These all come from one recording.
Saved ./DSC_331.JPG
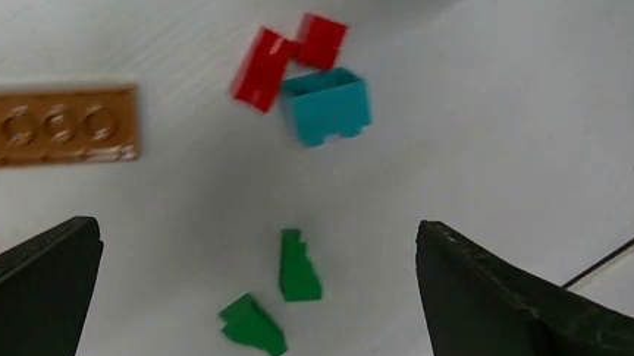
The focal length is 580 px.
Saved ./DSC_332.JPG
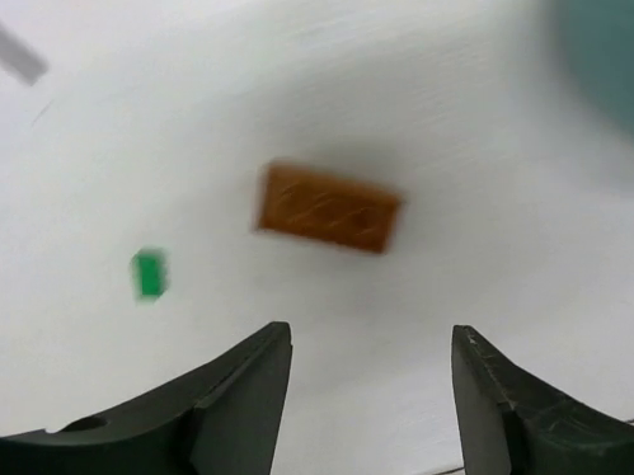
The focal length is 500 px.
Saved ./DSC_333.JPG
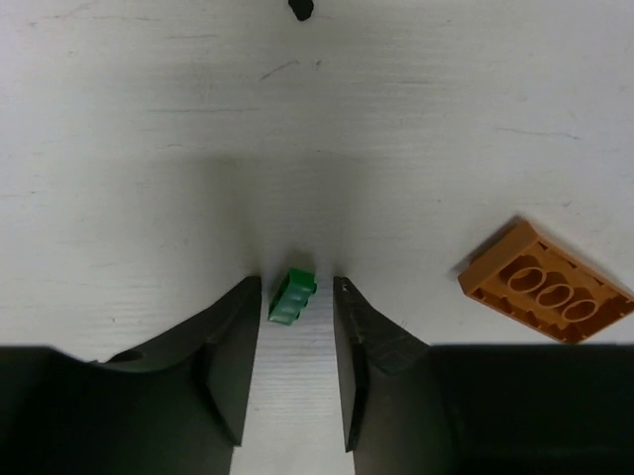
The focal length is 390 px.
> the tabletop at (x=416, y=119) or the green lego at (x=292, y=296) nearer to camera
The closer one is the tabletop.
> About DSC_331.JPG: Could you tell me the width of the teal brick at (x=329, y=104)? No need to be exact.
I'd estimate 3 cm.
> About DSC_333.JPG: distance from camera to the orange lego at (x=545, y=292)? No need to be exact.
Somewhere near 15 cm.
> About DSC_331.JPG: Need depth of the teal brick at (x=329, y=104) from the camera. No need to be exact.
Approximately 23 cm.
